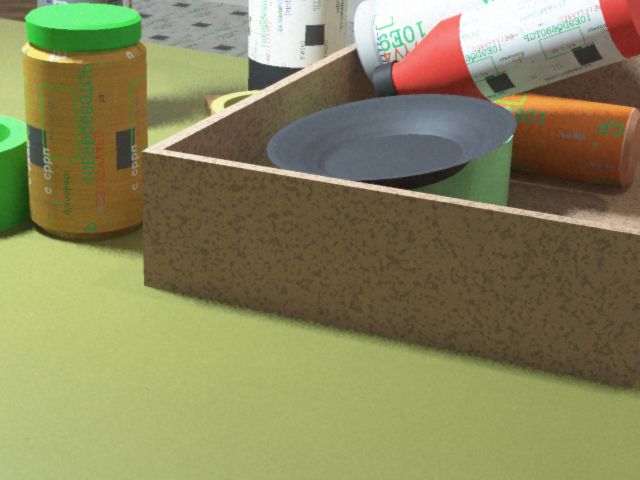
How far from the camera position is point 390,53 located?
0.890 m

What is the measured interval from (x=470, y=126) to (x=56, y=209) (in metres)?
0.242

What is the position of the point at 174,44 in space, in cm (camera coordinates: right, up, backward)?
(-58.6, 78.8, -532.6)

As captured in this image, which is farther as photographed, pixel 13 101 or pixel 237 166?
pixel 13 101

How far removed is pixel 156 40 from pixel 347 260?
15.915 ft

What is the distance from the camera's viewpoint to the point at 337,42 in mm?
1014

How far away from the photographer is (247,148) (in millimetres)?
778

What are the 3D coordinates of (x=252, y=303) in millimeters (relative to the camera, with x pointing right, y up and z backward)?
(-35, -33, -681)

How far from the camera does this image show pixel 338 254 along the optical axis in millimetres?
651

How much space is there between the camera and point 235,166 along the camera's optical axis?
0.660 metres

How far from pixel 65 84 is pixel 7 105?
12.46 inches

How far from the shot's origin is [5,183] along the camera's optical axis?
0.767 m

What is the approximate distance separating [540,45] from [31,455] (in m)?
0.398

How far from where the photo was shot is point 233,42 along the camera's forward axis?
17.701 feet

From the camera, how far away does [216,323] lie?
663mm

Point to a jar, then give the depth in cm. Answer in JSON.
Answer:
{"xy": [85, 119], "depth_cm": 73.4}

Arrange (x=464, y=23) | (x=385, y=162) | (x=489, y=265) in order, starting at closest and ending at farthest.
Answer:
1. (x=489, y=265)
2. (x=385, y=162)
3. (x=464, y=23)
